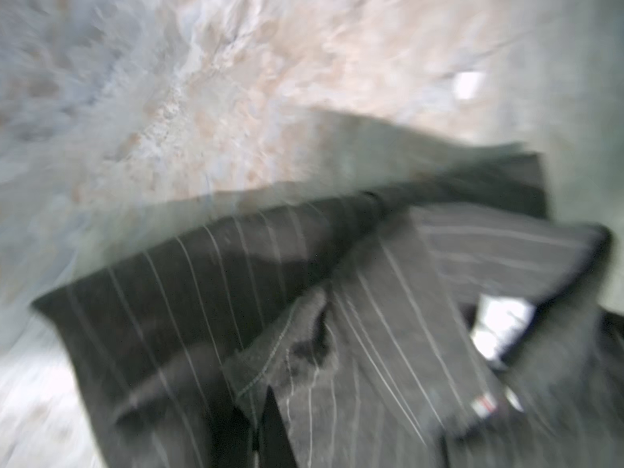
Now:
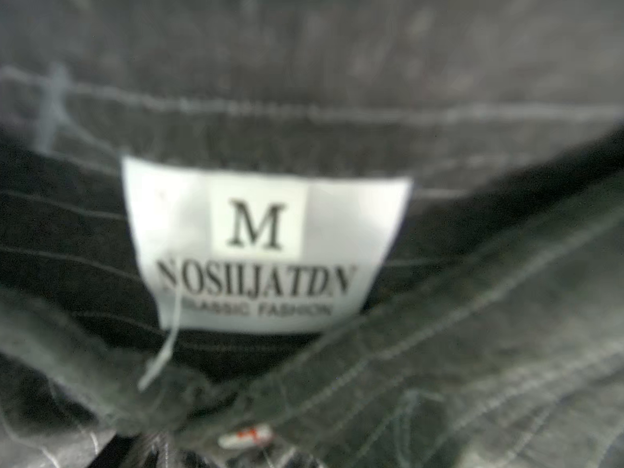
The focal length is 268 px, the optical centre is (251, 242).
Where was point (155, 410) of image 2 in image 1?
moved
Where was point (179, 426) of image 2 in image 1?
moved
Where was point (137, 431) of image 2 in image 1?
moved
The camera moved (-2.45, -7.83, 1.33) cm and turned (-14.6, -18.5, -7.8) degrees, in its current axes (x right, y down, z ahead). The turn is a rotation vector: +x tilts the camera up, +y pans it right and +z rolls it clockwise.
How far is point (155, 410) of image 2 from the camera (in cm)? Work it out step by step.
Same point in image 1: it moved, so can't triangulate
Depth ≈ 6.9 cm
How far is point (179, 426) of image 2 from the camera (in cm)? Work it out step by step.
Same point in image 1: it moved, so can't triangulate
Depth ≈ 7.4 cm
